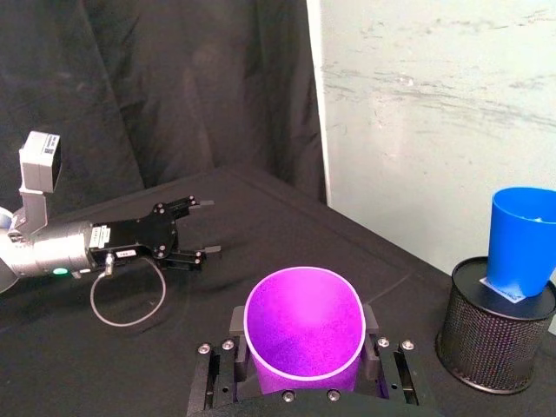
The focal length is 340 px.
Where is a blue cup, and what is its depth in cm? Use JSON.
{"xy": [522, 247], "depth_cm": 26.9}
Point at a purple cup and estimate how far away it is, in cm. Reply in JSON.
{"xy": [304, 319], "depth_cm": 16.8}
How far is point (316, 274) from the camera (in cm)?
15.9
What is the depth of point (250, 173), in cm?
84.3
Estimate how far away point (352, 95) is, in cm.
89.6
